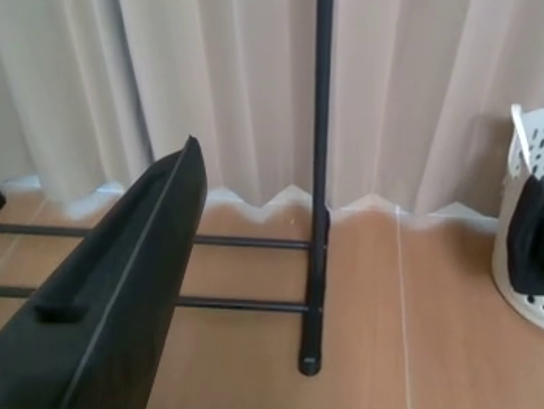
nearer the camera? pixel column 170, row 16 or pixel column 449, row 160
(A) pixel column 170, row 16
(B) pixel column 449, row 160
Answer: A
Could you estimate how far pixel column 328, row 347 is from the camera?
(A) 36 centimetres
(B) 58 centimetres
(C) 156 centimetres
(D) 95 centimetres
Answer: D
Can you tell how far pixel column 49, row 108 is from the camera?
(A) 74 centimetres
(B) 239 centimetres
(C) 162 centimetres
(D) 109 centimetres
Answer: D
